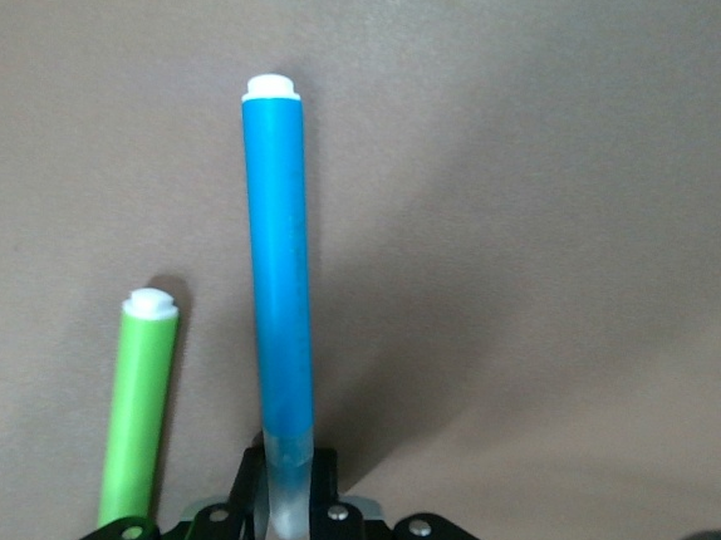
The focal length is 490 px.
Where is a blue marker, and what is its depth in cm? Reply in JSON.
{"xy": [270, 104], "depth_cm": 11.5}
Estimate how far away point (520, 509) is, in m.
0.160
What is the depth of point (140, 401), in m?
0.142
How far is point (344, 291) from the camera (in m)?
0.145
